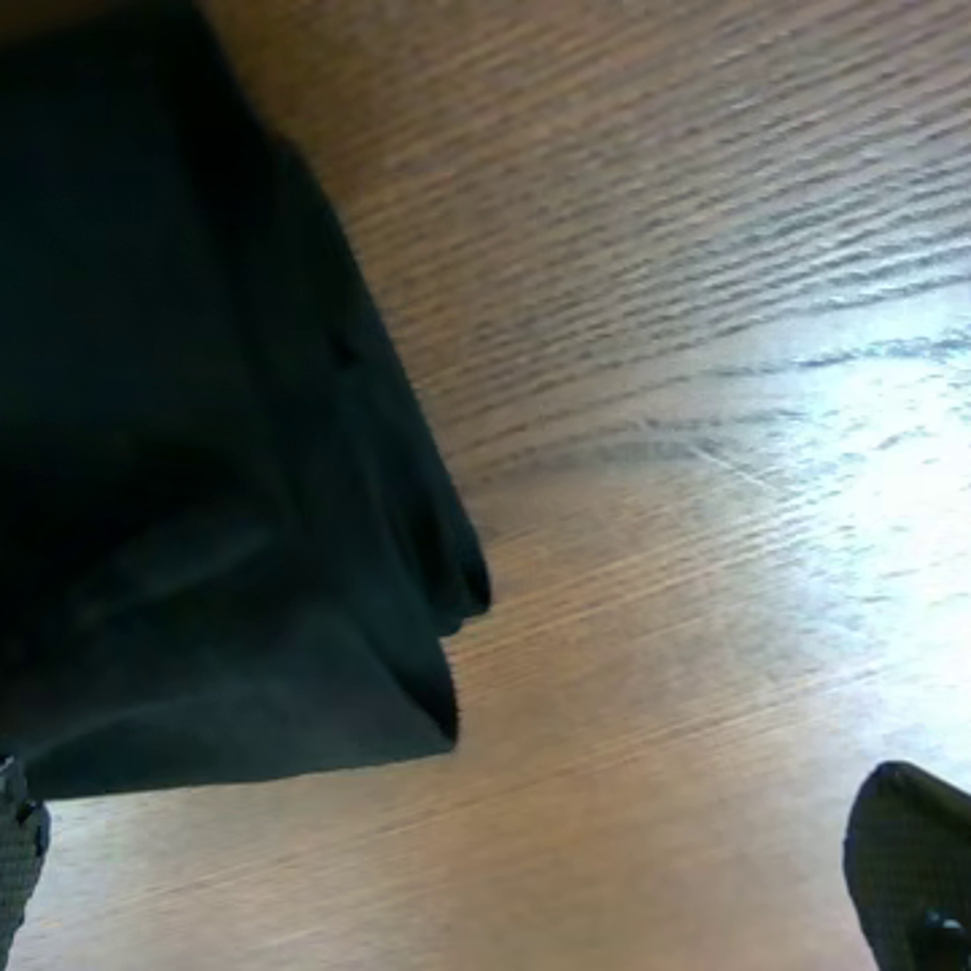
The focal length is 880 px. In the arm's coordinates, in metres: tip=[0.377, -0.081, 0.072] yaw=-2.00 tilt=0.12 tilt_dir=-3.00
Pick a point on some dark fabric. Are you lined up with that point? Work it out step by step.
Dark fabric: at (22, 500)
Spot straight below the gripper: (417, 455)
Error right in the picture: about -0.073 m
Error up in the picture: about -0.007 m
Picture right, in the arm's axes = (cos(yaw), sin(yaw)) = (cos(-2.00), sin(-2.00)) = (-0.416, -0.909)
Picture up, in the arm's axes = (-sin(yaw), cos(yaw)) = (0.909, -0.416)
Move = error right * picture right + error up * picture up = -0.073 * (-0.416, -0.909) + (-0.007) * (0.909, -0.416) = (0.024, 0.069) m
Goal = tip + move = (0.377, -0.081) + (0.024, 0.069) = (0.401, -0.012) m
Length of the move = sqrt(0.024^2 + 0.069^2) = 0.073 m
Lined up (within 0.02 m)? 0.073 >= 0.02, so no
